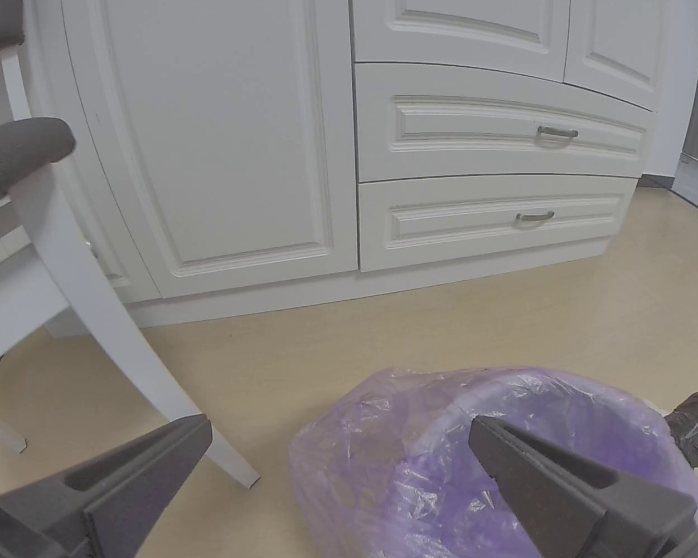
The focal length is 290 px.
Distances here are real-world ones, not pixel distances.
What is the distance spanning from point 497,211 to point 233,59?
53.0cm

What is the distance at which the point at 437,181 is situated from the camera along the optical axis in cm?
47.9

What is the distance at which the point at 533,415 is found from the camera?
7.66 inches

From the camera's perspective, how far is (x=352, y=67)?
34.9 centimetres

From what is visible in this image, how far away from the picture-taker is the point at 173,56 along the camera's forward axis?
0.931 feet

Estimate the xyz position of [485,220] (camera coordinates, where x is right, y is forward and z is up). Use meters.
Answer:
(0.278, 0.550, 0.118)

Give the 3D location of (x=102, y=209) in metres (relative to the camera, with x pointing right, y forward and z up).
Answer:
(-0.411, 0.380, 0.117)

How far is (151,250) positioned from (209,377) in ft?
0.823

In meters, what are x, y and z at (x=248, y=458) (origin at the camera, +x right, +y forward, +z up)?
(-0.144, 0.364, -0.261)

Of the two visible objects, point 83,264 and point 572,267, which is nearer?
point 83,264

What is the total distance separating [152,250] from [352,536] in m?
0.514

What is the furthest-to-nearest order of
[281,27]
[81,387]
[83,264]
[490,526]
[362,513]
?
[81,387] → [281,27] → [490,526] → [362,513] → [83,264]

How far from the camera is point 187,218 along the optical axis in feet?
1.413

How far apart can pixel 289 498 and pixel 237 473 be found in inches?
3.29

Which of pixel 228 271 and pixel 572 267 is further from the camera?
pixel 572 267

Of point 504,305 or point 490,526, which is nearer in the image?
point 490,526

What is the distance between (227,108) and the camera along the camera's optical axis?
1.136ft

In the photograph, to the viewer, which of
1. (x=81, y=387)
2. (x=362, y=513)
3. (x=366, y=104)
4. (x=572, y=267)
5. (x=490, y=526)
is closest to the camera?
(x=362, y=513)

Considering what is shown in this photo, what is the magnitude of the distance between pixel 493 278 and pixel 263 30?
2.218 ft

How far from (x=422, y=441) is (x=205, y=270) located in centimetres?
47.1

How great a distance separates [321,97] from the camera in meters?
0.364

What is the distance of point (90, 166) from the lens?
33.4 centimetres

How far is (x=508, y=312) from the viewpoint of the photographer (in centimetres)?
57.9
